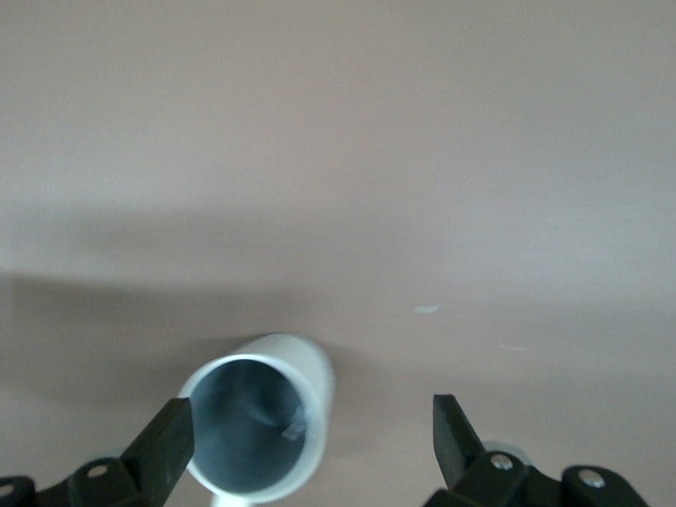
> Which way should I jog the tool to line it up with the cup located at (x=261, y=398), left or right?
left
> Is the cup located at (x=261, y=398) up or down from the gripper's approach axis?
down
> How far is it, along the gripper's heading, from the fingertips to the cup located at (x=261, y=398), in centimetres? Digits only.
14.3
